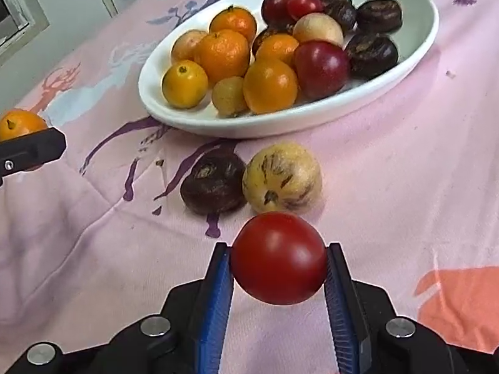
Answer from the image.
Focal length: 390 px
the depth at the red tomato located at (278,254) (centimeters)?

The red tomato located at (278,254) sits about 10.8 cm away.

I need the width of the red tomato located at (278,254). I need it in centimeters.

About 2.9 cm across.

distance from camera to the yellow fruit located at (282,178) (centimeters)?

It's roughly 18.9 cm from the lens.

